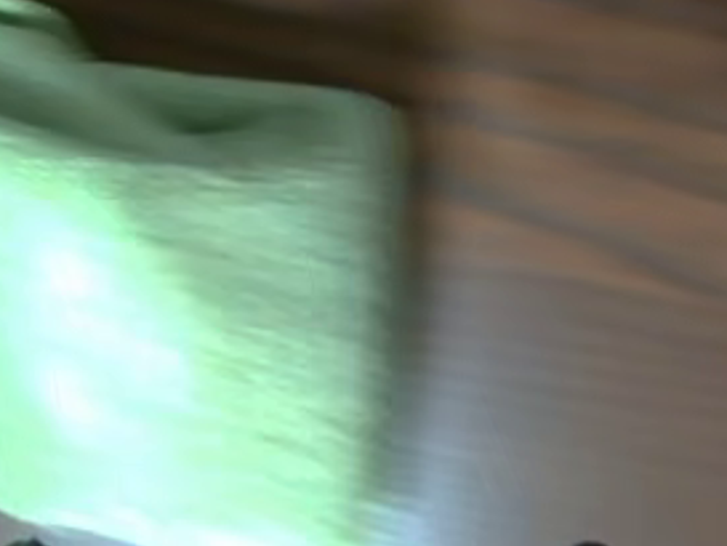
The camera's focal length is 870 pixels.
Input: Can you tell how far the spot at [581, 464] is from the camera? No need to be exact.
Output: 21cm
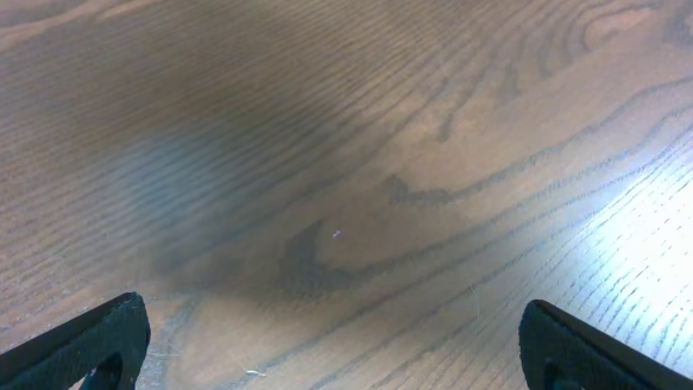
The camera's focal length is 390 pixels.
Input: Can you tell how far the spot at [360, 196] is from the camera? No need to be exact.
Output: 24cm
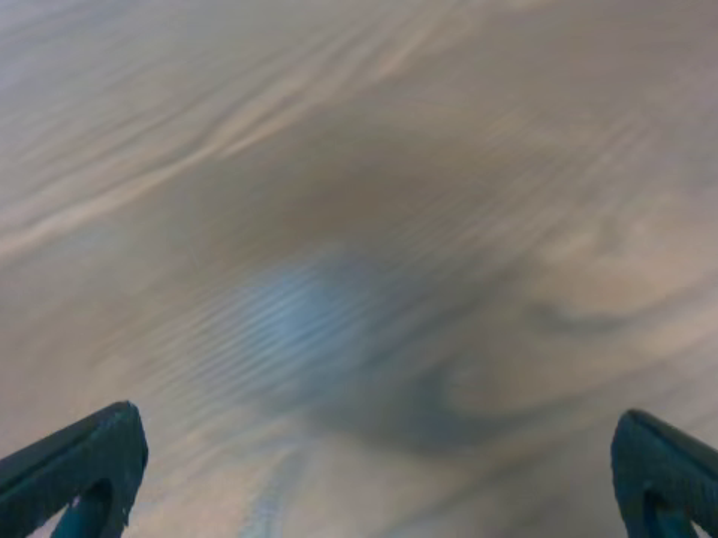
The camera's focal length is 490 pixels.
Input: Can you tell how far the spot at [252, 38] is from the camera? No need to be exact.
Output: 36cm
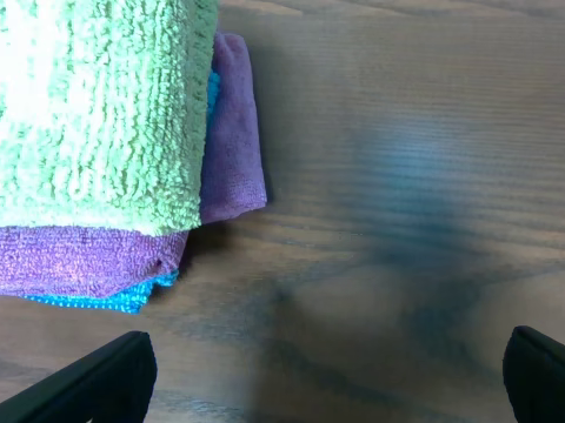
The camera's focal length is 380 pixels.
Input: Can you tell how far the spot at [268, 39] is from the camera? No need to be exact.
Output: 27cm
